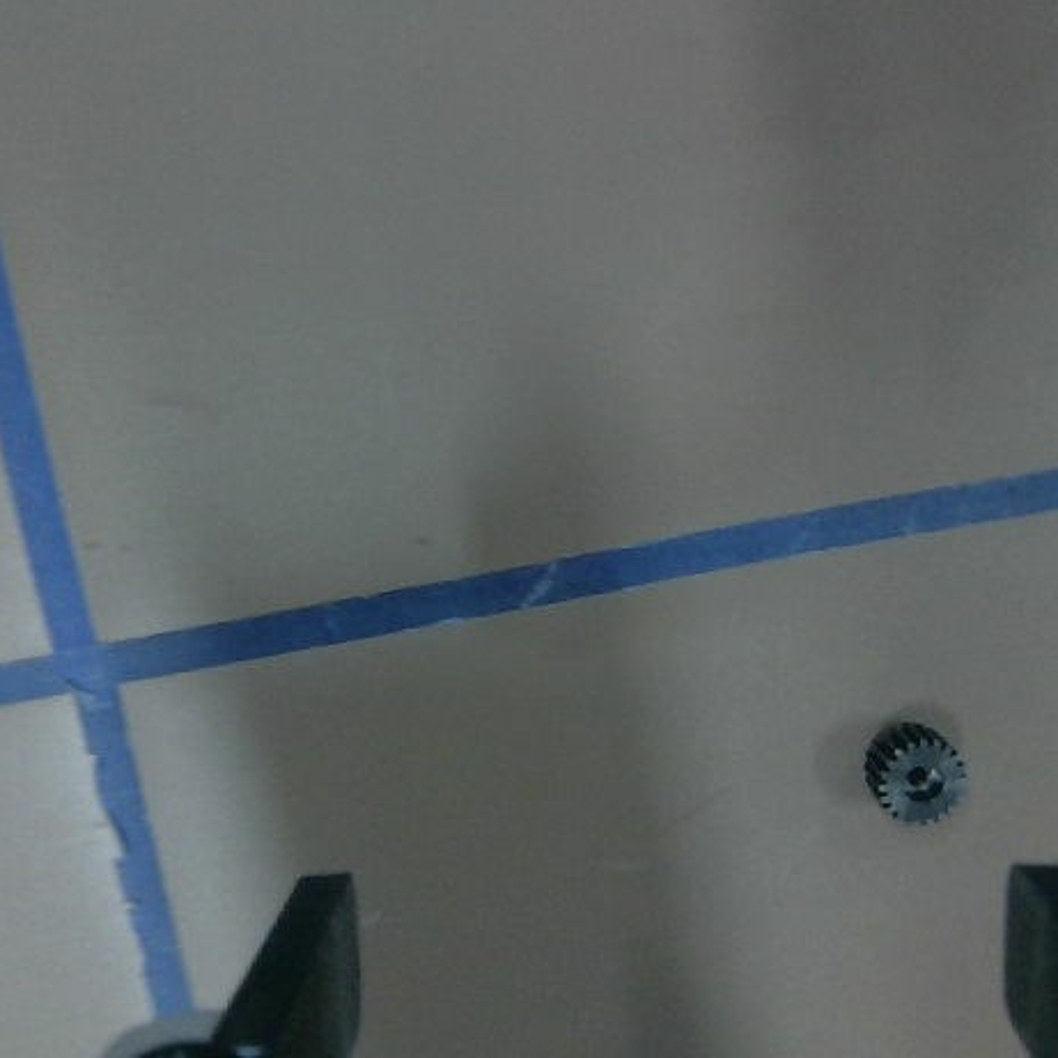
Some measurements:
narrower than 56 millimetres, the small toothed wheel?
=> Yes
